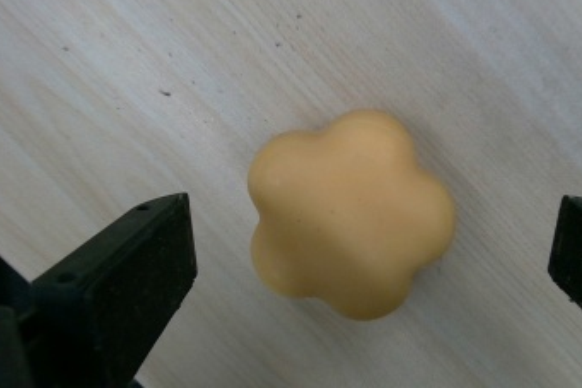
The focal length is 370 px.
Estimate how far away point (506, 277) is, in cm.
14.1
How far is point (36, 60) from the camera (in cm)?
13.7
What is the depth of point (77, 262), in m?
0.062
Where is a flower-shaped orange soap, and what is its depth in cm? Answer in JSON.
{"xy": [352, 212], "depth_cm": 10.2}
